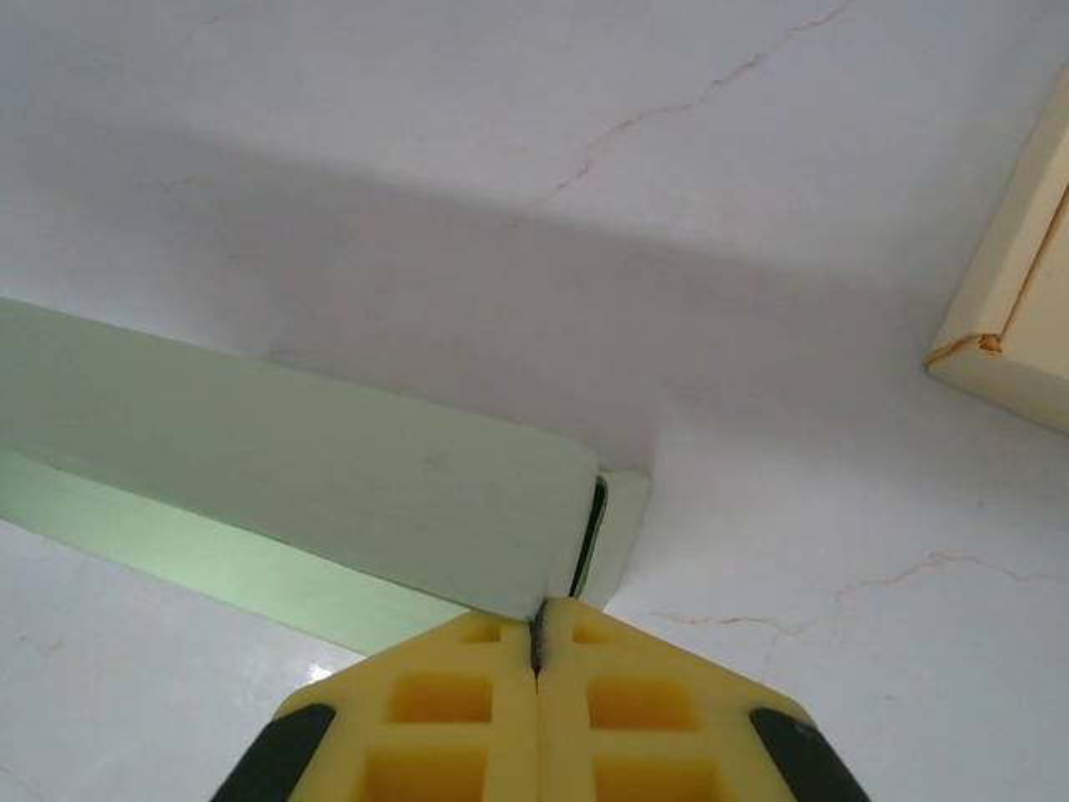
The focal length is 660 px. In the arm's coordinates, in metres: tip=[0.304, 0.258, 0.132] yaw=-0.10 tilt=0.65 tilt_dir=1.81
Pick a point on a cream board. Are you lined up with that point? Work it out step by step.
Cream board: pixel (999, 346)
Spot straight below the gripper: (627, 562)
Offset right in the image ≈ 0.092 m
Offset up in the image ≈ 0.055 m
Image right, in the arm's axes = (cos(yaw), sin(yaw)) = (cos(-0.10), sin(-0.10)) = (0.995, -0.100)
Image up, in the arm's axes = (-sin(yaw), cos(yaw)) = (0.100, 0.995)
Move = offset right * image right + offset up * image up = 0.092 * (0.995, -0.100) + 0.055 * (0.100, 0.995) = (0.097, 0.046) m
Target = tip + move = (0.304, 0.258) + (0.097, 0.046) = (0.401, 0.304) m
Distance to move = sqrt(0.097^2 + 0.046^2) = 0.107 m
Lined up (within 0.02 m)? 0.107 >= 0.02, so no
